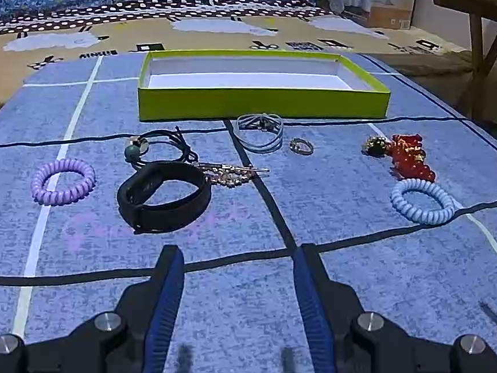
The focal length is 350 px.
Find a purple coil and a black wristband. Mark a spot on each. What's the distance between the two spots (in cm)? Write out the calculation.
Purple coil: at (74, 193), depth ≈ 23.4 cm
Black wristband: at (167, 217), depth ≈ 21.6 cm
Gap across the image ≈ 7.4 cm
Depth gap = 23.4 - 21.6 = 1.8 cm
Distance = √(gap across the image² + depth gap²) = √(7.4² + 1.8²) = 7.6 cm
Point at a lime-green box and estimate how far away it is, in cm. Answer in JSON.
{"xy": [224, 72], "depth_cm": 48.1}
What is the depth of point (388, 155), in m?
0.32
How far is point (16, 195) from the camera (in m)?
0.23
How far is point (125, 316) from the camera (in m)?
0.08
